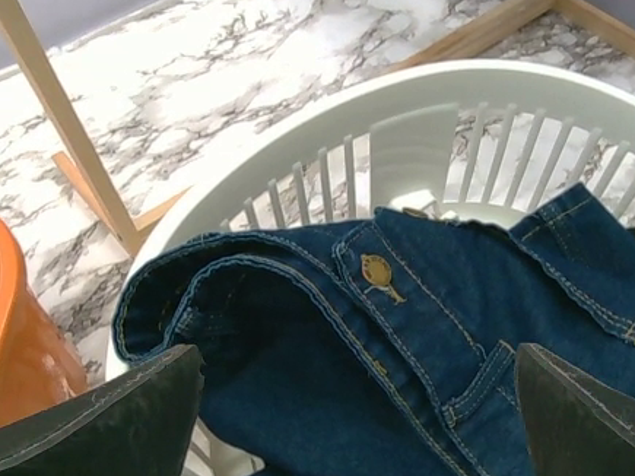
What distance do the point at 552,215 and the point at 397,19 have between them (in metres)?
0.436

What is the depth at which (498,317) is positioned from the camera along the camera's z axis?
300 mm

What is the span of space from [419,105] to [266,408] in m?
0.240

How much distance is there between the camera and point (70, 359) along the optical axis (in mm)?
385

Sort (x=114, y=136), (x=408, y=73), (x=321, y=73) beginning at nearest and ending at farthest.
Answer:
1. (x=408, y=73)
2. (x=114, y=136)
3. (x=321, y=73)

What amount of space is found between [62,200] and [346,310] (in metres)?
0.386

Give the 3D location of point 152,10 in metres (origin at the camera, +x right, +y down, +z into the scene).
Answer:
(-0.194, -0.268, 0.723)

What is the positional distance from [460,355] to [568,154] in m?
0.240

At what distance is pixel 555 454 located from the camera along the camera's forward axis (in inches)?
4.27

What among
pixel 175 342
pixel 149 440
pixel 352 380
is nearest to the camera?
pixel 149 440

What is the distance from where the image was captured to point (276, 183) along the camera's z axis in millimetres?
387

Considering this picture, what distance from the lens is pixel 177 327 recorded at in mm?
264

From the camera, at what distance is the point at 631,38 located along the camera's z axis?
658 mm

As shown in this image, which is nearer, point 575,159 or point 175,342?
point 175,342

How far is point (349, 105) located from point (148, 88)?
0.329 metres

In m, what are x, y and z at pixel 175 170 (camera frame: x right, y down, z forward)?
(-0.134, -0.064, 0.571)

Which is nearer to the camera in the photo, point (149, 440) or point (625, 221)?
point (149, 440)

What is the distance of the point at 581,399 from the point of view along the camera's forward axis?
0.095 m

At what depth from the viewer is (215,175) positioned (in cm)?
34.9

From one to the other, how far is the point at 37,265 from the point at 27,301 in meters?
0.211

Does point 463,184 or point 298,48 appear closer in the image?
point 463,184

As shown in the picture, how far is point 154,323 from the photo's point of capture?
0.292 metres

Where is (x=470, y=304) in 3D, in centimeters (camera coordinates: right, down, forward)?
(8.0, 3.5, 29.2)
